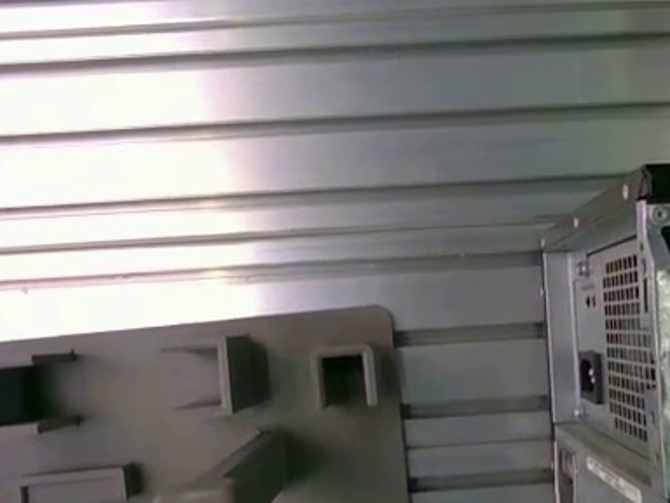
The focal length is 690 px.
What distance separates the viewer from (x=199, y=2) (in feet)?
1.326

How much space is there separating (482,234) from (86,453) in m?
0.242

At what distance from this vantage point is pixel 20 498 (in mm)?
366

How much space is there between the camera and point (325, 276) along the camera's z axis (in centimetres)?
38.1

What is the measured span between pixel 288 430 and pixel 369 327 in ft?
0.227

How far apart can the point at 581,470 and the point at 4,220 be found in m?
0.330

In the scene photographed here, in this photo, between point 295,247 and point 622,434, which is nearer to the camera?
point 622,434

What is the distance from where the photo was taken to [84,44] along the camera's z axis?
40.9 cm

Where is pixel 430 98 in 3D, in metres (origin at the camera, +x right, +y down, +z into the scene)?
(0.053, -0.084, 0.385)

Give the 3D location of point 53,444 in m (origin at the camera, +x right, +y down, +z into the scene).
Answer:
(-0.149, 0.103, 0.379)

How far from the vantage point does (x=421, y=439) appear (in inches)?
14.42

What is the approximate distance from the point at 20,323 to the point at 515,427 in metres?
0.275

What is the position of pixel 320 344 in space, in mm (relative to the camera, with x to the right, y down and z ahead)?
(-7, 50, 371)

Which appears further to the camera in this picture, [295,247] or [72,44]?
[72,44]

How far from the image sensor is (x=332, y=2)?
1.301 feet

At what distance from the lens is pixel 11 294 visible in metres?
0.399

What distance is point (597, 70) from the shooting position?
37.8 cm

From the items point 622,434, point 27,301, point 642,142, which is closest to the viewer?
point 622,434

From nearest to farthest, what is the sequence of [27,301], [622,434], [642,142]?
[622,434]
[642,142]
[27,301]

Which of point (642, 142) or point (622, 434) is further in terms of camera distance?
point (642, 142)

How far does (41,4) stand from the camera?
41.4 centimetres

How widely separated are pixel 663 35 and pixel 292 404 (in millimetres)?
289

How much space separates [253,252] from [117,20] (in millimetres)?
150
